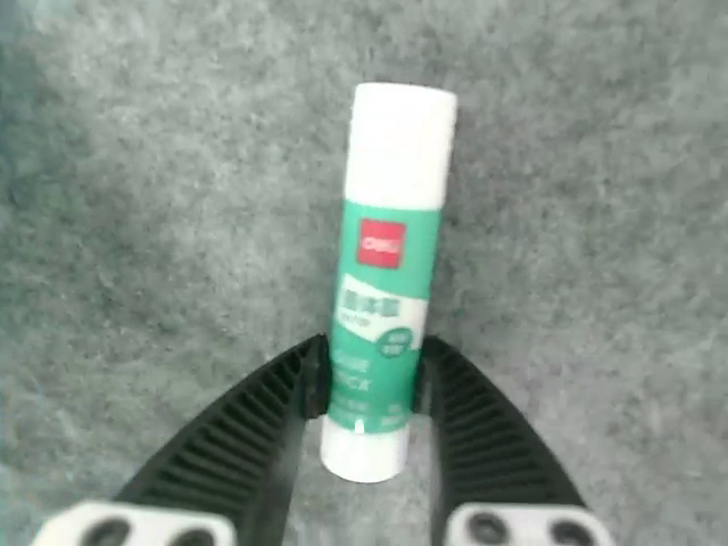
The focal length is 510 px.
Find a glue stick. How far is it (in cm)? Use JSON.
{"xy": [403, 124], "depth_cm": 9.6}
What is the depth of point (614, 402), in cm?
12.6
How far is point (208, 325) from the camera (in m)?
0.131
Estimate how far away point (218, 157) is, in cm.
12.3
